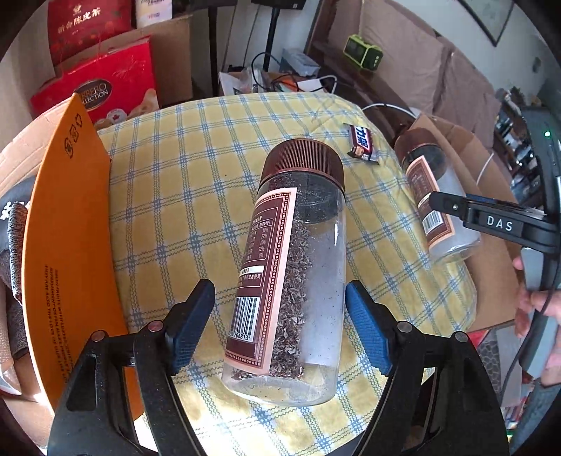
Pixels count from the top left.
**Question:** What depth would a depth sensor at the camera report for point 176,351?
a) 2.3 inches b) 3.3 inches
**Answer:** a

**Question:** Estimate depth: point 405,198.
a) 8.9 inches b) 5.4 inches
**Answer:** a

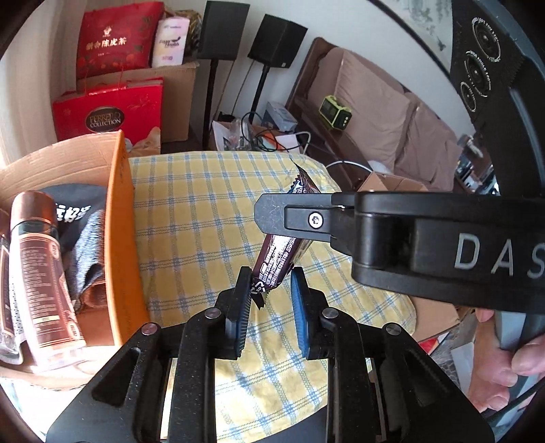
**Question:** What depth would a depth sensor at the camera report for point 282,121?
a) 32.9 inches b) 22.8 inches c) 47.4 inches d) 68.3 inches
**Answer:** a

**Question:** Estimate depth: point 307,268.
a) 46.9 inches b) 22.0 inches c) 10.3 inches d) 4.8 inches
**Answer:** c

